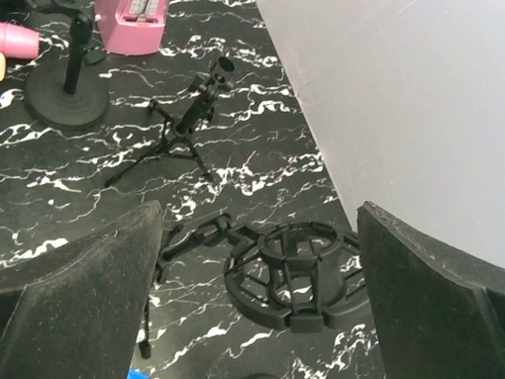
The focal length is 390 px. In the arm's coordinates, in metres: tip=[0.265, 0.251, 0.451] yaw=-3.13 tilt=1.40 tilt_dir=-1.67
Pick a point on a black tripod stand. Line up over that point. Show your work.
Black tripod stand: pixel (174, 135)
Spot straight below the gripper: (77, 319)
Offset right in the image ≈ 0.063 m
Offset up in the image ≈ 0.235 m
Image right, in the arm's axes = (cos(yaw), sin(yaw)) = (cos(-3.13), sin(-3.13)) = (-1.000, -0.012)
Image up, in the arm's axes = (-sin(yaw), cos(yaw)) = (0.012, -1.000)
Move = offset right * image right + offset up * image up = 0.063 * (-1.000, -0.012) + 0.235 * (0.012, -1.000) = (-0.060, -0.236) m
Goal = tip + move = (0.265, 0.251) + (-0.060, -0.236) = (0.205, 0.015) m
Length of the move = sqrt((-0.060)^2 + (-0.236)^2) = 0.244 m
Lined up before the move (within 0.02 m)? 0.244 >= 0.02, so no
